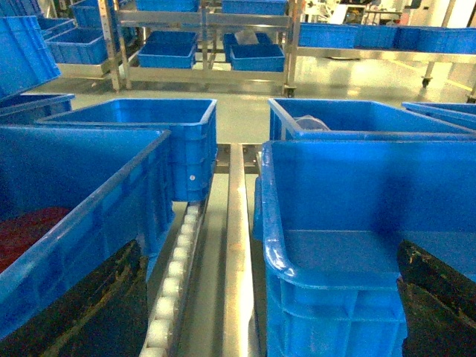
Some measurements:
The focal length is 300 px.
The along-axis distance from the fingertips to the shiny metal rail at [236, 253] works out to 27.0 centimetres.
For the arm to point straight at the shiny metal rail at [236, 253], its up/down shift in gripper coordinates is 26.0 centimetres down.
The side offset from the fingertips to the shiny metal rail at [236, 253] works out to 2.1 centimetres left.
